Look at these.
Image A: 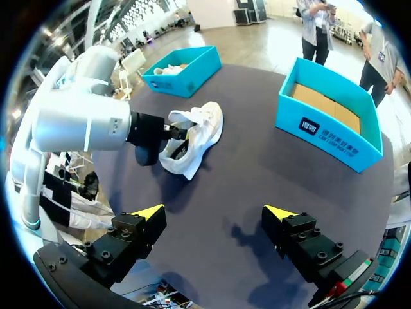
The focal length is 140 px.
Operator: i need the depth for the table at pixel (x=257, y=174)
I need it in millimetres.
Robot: 371 millimeters
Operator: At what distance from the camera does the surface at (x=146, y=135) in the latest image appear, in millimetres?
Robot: 239 millimeters
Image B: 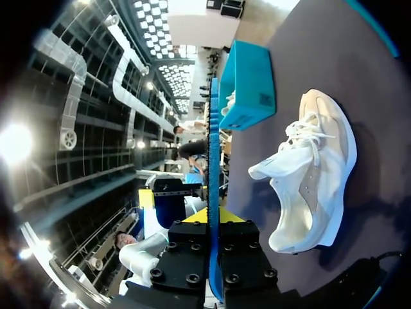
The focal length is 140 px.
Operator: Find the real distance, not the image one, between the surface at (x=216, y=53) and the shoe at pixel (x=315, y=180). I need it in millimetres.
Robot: 7578 millimeters
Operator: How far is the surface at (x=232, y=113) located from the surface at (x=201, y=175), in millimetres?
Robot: 2831 millimeters
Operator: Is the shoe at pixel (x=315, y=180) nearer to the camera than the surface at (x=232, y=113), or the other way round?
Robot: the shoe at pixel (x=315, y=180)
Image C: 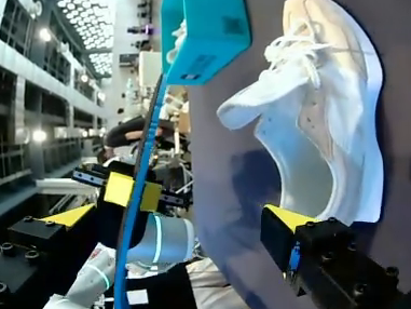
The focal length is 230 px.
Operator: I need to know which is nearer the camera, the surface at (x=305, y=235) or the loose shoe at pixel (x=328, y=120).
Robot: the surface at (x=305, y=235)
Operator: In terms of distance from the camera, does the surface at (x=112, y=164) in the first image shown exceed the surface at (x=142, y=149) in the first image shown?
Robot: yes
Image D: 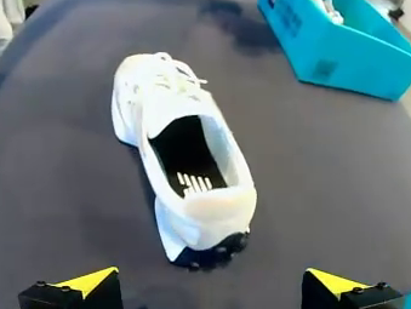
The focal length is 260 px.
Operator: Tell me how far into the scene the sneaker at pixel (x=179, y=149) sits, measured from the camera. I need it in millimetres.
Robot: 271 millimeters
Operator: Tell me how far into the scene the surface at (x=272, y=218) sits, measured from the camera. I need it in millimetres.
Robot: 291 millimeters
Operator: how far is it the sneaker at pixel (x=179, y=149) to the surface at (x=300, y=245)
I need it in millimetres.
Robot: 181 millimeters
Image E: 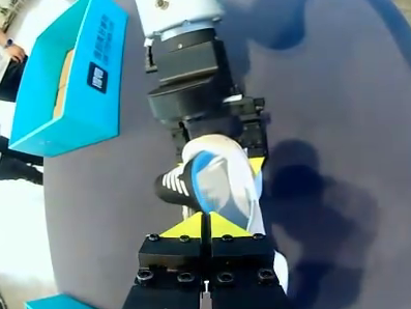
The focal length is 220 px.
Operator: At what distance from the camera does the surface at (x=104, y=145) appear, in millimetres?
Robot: 436 millimeters
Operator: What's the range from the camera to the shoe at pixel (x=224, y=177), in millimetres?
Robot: 243 millimeters
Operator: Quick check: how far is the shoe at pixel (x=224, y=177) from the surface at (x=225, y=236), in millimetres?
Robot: 149 millimeters
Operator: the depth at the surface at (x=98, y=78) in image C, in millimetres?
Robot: 7221 millimeters
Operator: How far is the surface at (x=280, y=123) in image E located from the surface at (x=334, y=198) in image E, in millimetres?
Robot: 138 millimeters
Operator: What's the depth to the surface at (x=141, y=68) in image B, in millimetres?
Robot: 5036 millimeters
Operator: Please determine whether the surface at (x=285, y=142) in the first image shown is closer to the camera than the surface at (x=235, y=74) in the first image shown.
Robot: yes
